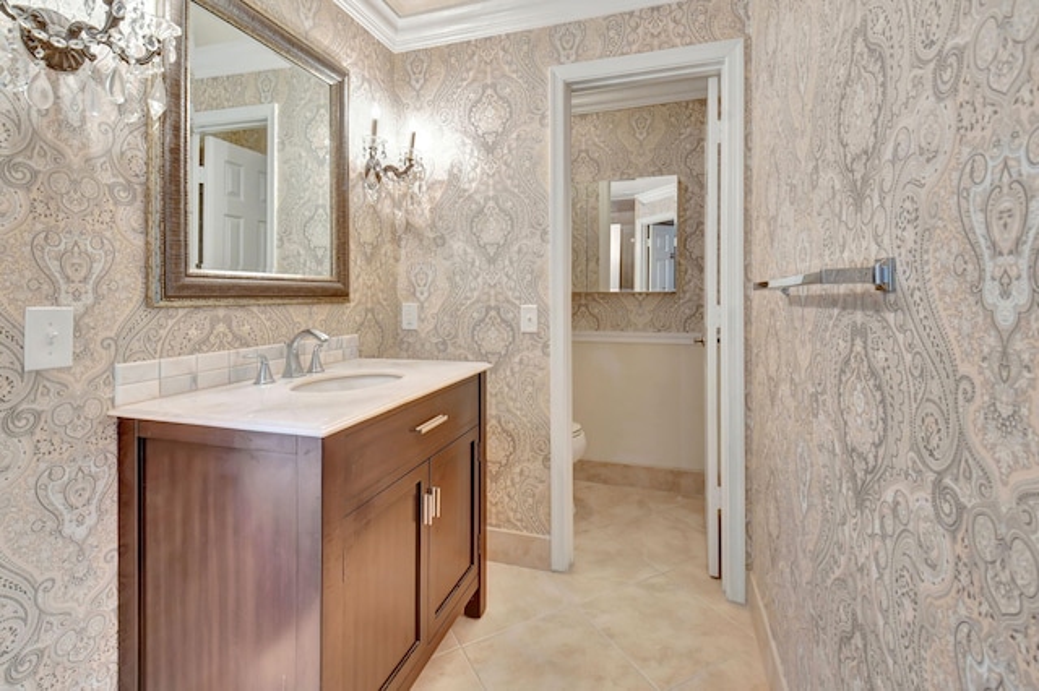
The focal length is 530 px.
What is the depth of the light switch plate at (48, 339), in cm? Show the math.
Opposite edges: (48, 306), (48, 369)
Real span ≈ 13.0 cm
Apparent span = 369 - 306 = 63 px
Distance = focal length × real span / apparent span = 530 × 13.0 / 63 = 109.4 cm
